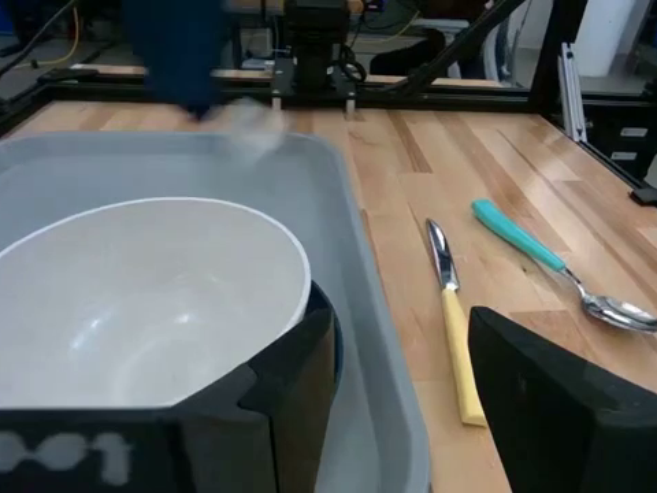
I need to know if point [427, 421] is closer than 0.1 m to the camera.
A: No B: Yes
A
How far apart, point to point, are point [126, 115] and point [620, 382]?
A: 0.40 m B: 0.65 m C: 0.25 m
B
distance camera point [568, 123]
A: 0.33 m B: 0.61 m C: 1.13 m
B
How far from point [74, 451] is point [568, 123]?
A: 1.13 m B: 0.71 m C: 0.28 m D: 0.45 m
B
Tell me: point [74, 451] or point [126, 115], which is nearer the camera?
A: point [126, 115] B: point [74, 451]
B
